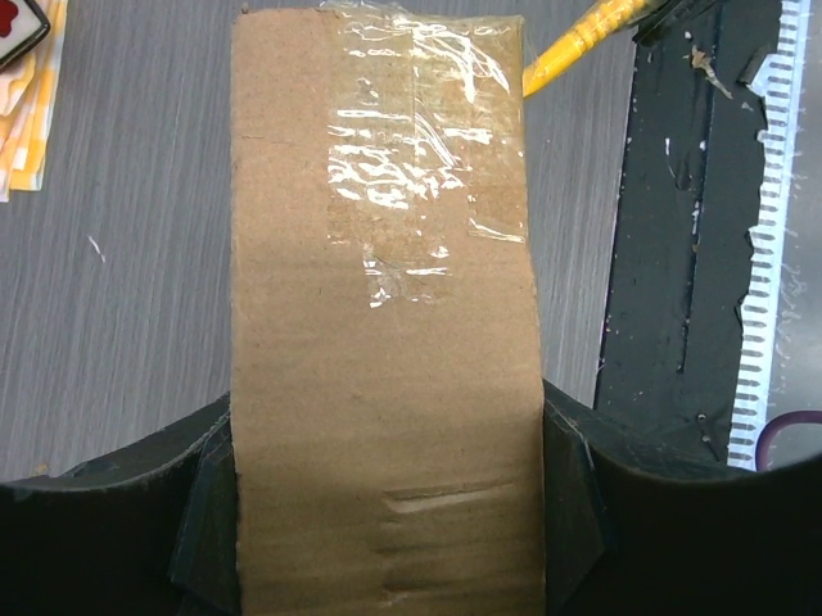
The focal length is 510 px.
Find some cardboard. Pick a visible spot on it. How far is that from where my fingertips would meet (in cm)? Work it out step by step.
Where the fingertips would meet: pixel (400, 372), depth ≈ 14.9 cm
Cardboard: pixel (387, 416), depth ≈ 9.5 cm
Forward = object depth - fingertip depth = 9.5 - 14.9 = -5.4 cm
Right of the fingertips ≈ -0.1 cm
Down from the fingertips ≈ 0.2 cm
Total distance = √(forward² + right² + down²) = √((-5.4)² + (-0.1)² + 0.2²) = 5.4 cm
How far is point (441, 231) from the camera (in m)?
0.101
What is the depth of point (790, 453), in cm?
36.8
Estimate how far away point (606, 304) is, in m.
0.372
